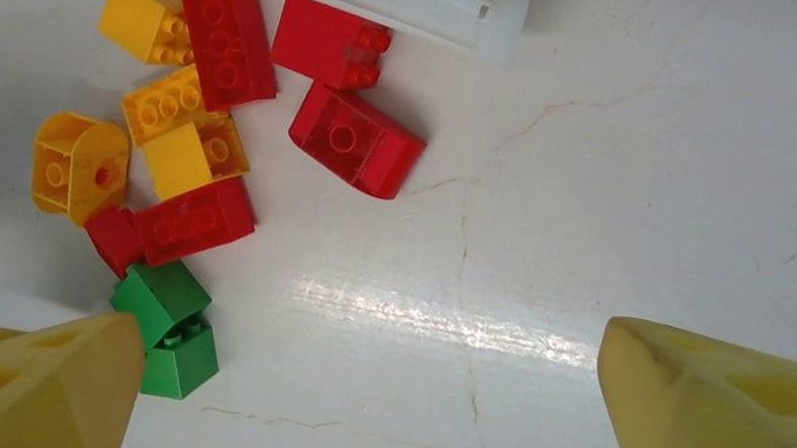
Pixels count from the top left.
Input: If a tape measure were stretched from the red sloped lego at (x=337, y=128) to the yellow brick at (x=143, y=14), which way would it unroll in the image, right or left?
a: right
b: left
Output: b
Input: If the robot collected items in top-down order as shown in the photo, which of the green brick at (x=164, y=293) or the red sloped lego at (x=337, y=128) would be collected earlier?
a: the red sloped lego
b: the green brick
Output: a
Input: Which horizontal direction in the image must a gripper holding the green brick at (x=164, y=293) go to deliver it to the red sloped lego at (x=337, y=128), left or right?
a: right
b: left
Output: a
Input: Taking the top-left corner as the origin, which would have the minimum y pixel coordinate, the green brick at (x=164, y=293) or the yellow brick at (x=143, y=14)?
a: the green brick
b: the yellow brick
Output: b
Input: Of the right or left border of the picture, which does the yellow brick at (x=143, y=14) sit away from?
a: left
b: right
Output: b
